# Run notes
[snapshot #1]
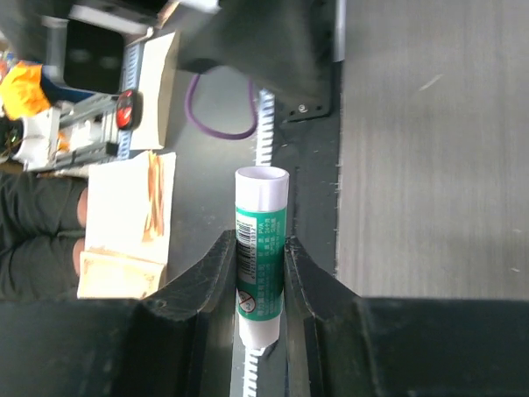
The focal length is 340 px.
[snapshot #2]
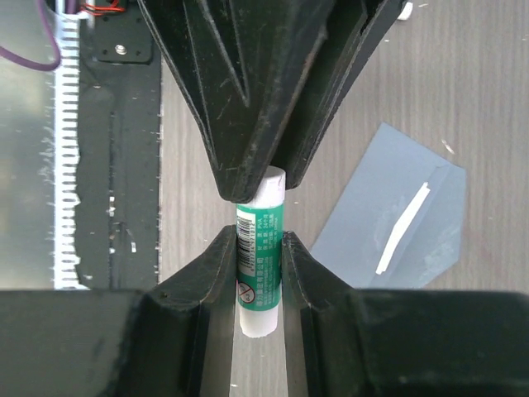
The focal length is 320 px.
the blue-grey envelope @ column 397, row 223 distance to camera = 42.1 cm
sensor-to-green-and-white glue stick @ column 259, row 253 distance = 12.7 cm
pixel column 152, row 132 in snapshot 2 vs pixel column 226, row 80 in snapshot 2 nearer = pixel column 226, row 80 in snapshot 2
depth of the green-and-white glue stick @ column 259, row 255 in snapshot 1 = 12.6 cm
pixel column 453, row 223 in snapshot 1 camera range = 33.0 cm
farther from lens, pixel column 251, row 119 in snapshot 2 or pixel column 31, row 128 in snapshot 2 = pixel column 31, row 128 in snapshot 2
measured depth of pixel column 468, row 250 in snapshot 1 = 32.0 cm
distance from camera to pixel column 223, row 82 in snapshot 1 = 55.1 cm
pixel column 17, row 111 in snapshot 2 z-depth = 39.3 cm
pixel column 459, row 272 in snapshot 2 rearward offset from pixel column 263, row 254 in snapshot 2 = 30.2 cm
